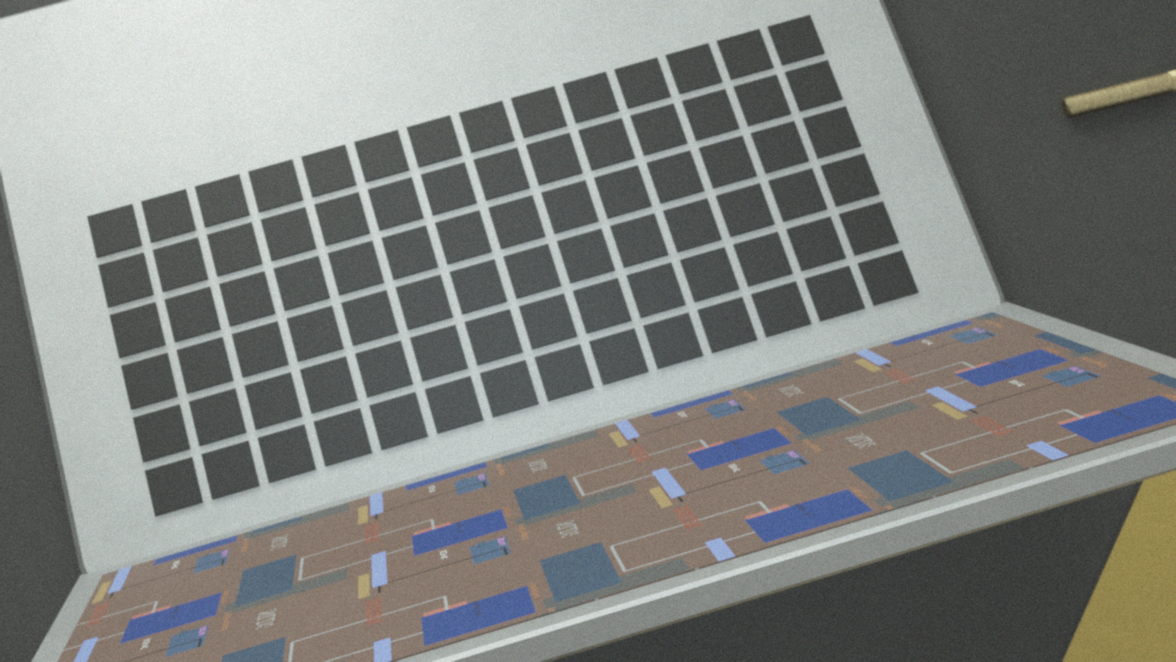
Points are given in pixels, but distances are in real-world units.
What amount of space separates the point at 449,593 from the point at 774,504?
0.084m

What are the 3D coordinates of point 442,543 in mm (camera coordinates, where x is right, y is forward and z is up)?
(-40, 511, -59)

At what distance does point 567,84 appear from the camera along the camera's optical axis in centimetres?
65.3

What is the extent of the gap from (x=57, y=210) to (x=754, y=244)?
0.241 metres

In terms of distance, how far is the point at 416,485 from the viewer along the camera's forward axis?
59.2 centimetres

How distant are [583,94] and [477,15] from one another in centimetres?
5.0

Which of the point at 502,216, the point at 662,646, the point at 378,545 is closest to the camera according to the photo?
the point at 378,545

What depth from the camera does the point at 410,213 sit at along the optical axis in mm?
637

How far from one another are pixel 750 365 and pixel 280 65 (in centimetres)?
19.9

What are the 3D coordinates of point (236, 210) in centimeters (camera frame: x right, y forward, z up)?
(-12.1, 63.9, 4.1)

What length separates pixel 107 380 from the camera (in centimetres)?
61.9

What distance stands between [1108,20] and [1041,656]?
23.4 cm

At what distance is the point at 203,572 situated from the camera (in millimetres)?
554

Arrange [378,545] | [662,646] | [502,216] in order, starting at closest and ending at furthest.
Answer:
[378,545]
[662,646]
[502,216]

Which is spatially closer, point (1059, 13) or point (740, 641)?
point (740, 641)

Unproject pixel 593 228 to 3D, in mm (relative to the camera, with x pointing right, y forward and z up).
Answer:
(2, 635, 35)

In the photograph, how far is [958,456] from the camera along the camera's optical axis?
0.459 meters

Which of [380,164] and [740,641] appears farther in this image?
[380,164]

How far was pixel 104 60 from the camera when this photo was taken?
661 mm

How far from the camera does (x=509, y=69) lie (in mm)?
656

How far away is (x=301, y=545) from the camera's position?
554mm

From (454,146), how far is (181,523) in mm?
159

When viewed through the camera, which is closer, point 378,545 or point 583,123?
point 378,545
